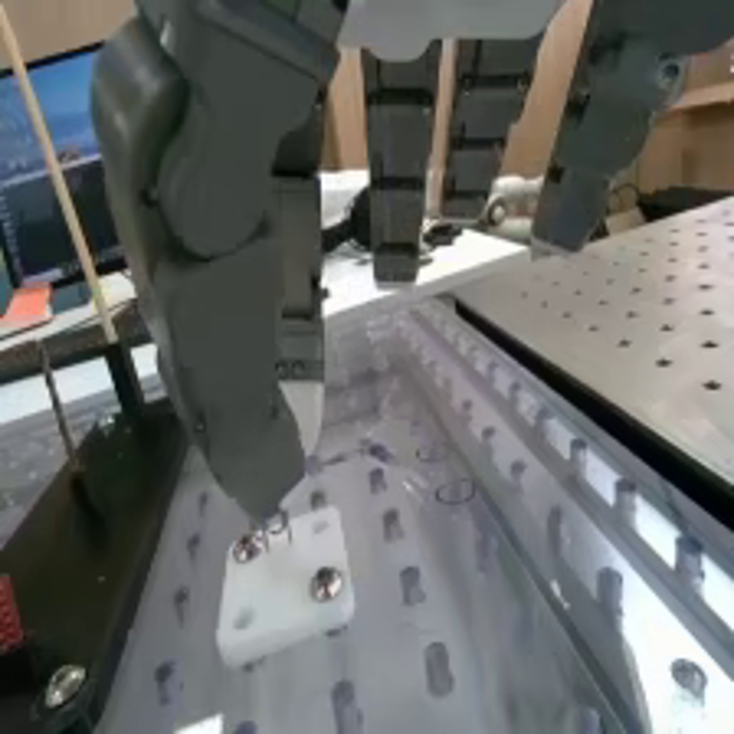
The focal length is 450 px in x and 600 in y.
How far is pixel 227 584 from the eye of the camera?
14.3 centimetres

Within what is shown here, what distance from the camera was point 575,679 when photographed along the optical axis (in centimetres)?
10.6

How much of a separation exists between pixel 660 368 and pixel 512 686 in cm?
15.1

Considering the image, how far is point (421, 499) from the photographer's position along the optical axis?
0.171m

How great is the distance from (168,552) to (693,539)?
18.1cm

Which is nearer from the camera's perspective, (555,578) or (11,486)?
(555,578)

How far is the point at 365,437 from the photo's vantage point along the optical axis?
215 millimetres

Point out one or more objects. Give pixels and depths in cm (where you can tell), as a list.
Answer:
- clip (276, 525)
- white block (286, 620): 12.7 cm

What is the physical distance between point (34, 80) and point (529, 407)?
107.2cm

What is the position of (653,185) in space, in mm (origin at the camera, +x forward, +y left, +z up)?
(2765, -1751, 844)

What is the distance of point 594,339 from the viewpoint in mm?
244

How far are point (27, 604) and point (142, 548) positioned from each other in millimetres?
37

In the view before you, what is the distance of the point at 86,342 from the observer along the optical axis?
77.9cm

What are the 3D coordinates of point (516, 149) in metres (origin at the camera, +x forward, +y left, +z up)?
(2.690, -0.868, 0.981)

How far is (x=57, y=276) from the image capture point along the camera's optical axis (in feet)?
3.014

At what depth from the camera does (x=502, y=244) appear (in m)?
0.740

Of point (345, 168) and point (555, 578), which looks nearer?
point (555, 578)

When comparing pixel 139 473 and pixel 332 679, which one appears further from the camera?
pixel 139 473
